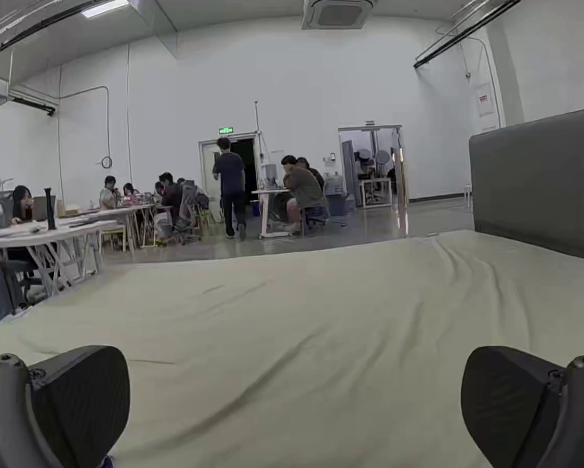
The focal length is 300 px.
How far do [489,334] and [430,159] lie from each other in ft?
25.772

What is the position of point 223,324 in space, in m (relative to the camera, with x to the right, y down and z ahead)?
(-0.176, 0.235, 0.733)

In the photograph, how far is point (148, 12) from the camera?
14.814 ft

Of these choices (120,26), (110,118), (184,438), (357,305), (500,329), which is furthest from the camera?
(110,118)

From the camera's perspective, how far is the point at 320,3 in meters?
3.259

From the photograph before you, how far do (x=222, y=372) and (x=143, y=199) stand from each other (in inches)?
194.71

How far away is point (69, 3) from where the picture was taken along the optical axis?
3546mm

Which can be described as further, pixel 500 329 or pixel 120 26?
pixel 120 26

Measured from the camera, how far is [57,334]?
0.637 meters

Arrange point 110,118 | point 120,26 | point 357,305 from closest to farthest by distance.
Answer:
point 357,305, point 120,26, point 110,118

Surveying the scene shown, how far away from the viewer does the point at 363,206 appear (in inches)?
290.49

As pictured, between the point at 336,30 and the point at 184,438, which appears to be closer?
the point at 184,438

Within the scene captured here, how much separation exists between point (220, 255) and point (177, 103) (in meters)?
4.914

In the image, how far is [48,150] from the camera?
6539 mm

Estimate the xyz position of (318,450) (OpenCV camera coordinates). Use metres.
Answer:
(0.034, 0.287, 0.326)

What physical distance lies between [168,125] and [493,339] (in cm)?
776.6

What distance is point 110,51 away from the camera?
20.323 ft

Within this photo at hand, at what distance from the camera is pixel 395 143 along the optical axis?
7.256m

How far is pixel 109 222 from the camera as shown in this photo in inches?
54.79

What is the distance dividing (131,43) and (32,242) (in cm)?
824.0

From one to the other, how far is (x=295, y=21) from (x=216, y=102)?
308.1cm

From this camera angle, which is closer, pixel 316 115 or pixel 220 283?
pixel 220 283

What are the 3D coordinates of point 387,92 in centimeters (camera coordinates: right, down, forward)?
(252.5, -366.3, 690.1)
